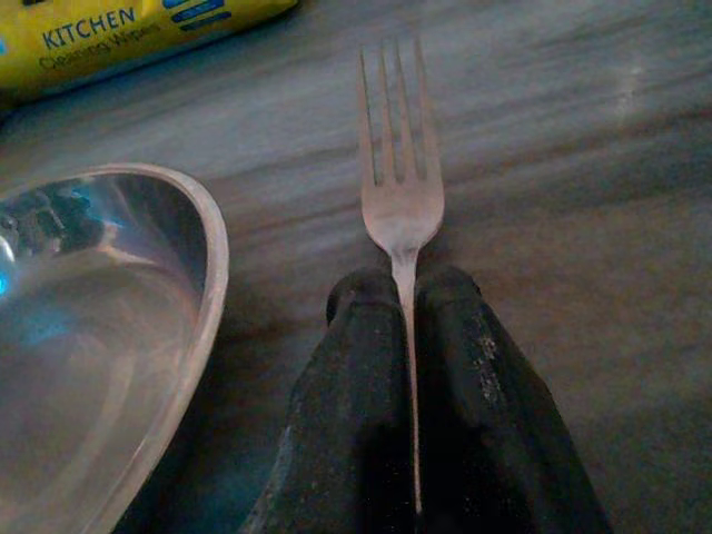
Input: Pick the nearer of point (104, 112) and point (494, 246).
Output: Should be point (494, 246).
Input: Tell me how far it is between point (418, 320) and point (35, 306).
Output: It's about 13.4 centimeters.
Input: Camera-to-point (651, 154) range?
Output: 12.3 centimeters or so.
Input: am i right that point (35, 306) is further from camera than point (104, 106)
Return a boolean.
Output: false
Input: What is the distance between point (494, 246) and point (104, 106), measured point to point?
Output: My estimate is 26.1 centimeters.
